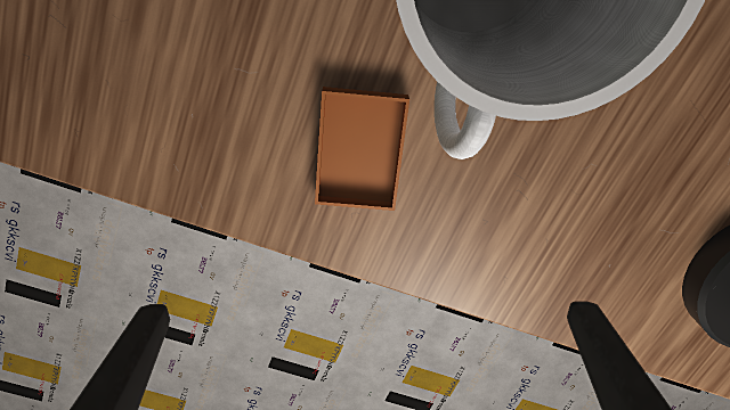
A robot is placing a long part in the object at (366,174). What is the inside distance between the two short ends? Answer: Roughly 2.4in.
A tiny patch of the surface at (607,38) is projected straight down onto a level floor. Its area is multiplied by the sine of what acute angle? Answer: Roughly 3°.
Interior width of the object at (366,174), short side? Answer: Roughly 1.6in.
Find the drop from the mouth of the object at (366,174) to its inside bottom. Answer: Roughly 0.3in.
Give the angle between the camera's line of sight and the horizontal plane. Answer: Roughly 65°.
